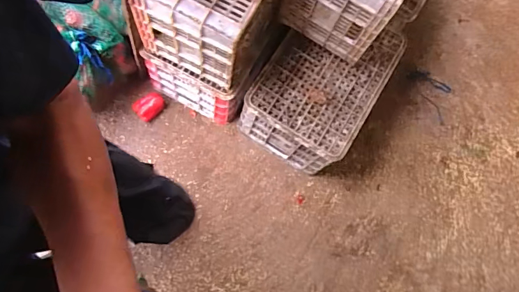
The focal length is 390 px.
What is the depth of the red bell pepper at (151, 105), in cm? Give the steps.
Endpoints: (137, 116), (161, 95)
Actual size: about 12.0 cm
Size in pixels = sqrt((161 - 137)^2 + (116 - 95)^2) = 32 px
Distance from the camera = focal length * actual size / size in pixels = 390 * 12.0 / 32 = 146.2 cm
